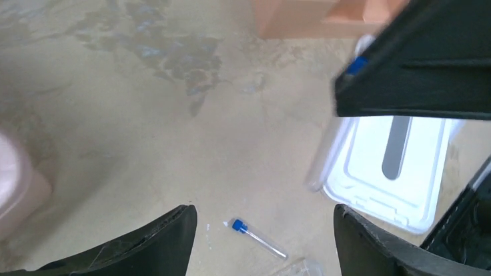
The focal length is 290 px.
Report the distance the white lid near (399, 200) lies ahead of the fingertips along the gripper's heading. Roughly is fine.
17cm
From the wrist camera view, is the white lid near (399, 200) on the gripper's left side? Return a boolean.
false
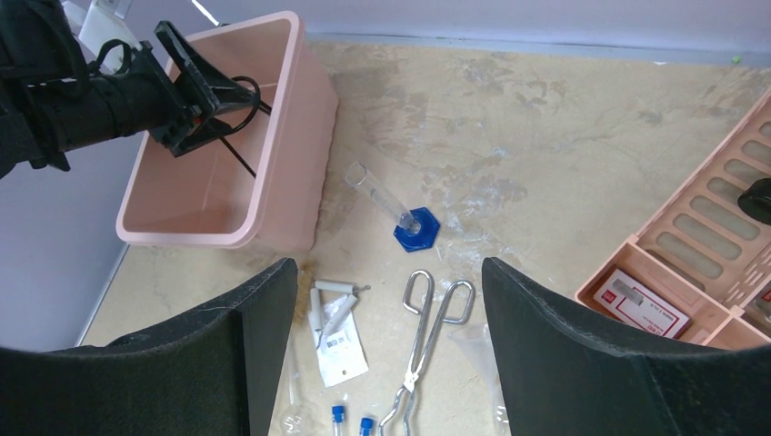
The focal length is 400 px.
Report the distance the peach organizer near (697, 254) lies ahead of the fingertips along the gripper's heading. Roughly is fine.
12cm
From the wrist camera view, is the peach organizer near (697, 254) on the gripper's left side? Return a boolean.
false
